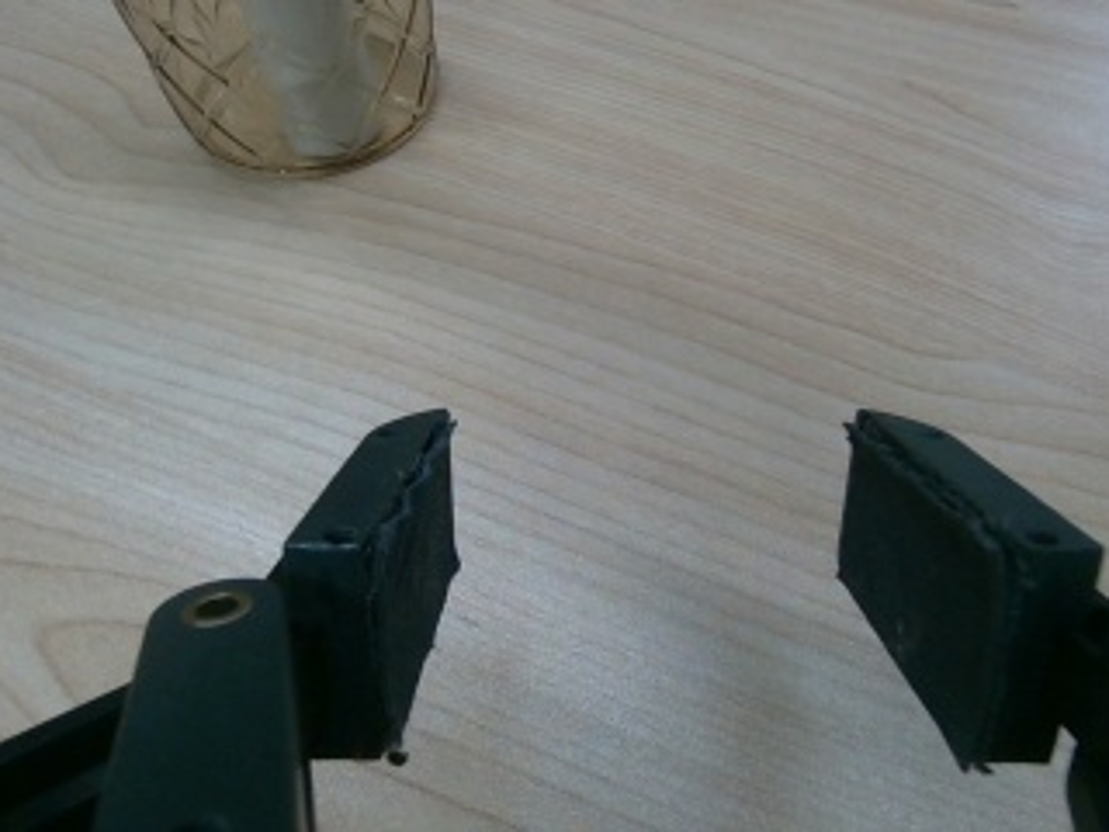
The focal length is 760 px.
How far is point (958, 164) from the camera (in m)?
0.200
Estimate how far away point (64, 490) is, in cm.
14.7
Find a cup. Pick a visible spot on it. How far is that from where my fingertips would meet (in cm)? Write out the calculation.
Where the fingertips would meet: at (644, 459), depth ≈ 11.2 cm
Cup: at (296, 78), depth ≈ 17.8 cm
Ahead = object depth − fingertip depth = 17.8 − 11.2 = 6.6 cm
Right of the fingertips ≈ -7.7 cm
Down from the fingertips ≈ -8.7 cm
Straight-line distance = √(ahead² + right² + down²) = √(6.6² + (-7.7)² + (-8.7)²) = 13.4 cm
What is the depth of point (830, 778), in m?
0.120
